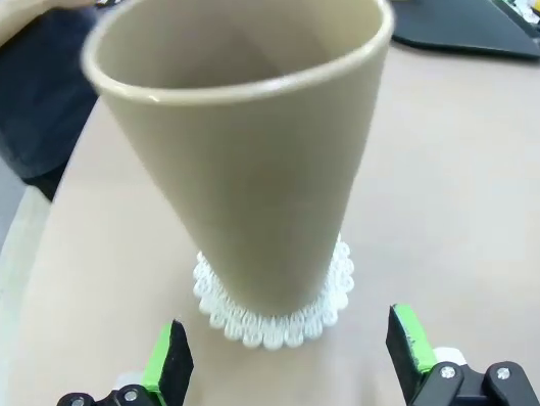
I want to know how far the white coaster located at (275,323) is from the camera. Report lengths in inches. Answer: Maybe 8.1 in.
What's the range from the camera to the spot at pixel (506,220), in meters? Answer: That's 0.234 m.
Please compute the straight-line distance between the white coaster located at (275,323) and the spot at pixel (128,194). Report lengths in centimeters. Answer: My estimate is 15.3 cm.
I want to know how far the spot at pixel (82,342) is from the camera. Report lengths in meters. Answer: It's roughly 0.205 m from the lens.
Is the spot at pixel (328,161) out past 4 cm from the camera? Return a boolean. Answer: True
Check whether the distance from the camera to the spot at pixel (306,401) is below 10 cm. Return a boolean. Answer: False
